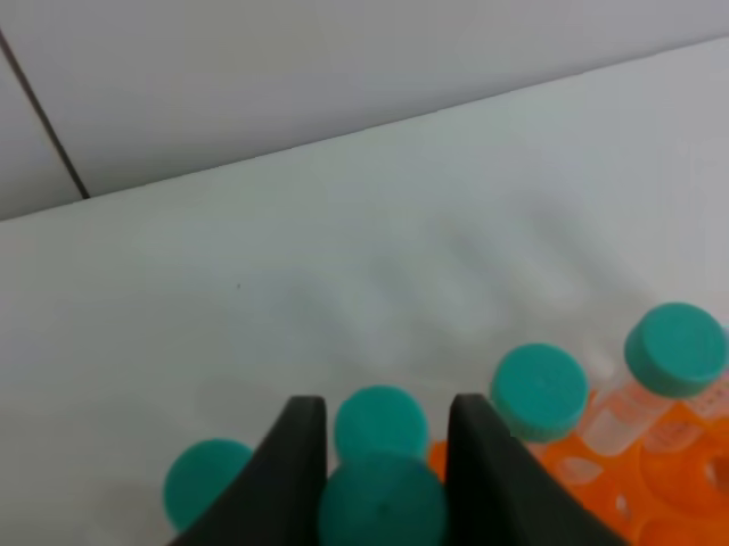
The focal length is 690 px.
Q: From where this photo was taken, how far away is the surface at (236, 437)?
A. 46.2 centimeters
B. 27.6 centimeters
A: B. 27.6 centimeters
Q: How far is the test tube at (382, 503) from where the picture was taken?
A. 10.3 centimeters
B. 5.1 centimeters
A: A. 10.3 centimeters
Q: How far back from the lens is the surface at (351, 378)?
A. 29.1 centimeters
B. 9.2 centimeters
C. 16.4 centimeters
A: A. 29.1 centimeters
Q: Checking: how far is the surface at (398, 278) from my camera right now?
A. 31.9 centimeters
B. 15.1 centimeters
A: A. 31.9 centimeters
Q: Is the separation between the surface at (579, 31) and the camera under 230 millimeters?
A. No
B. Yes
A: A. No
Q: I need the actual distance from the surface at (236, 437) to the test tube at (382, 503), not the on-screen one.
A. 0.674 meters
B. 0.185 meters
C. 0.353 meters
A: B. 0.185 meters
